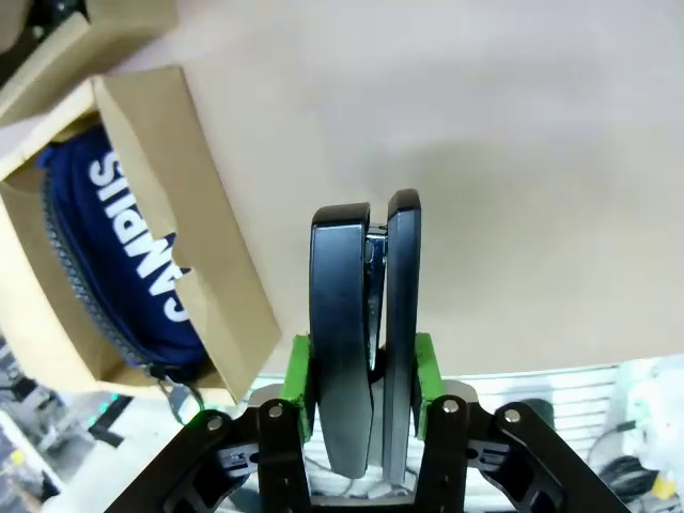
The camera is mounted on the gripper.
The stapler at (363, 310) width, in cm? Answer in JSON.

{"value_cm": 3.3}

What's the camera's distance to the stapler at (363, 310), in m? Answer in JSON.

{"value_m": 0.119}

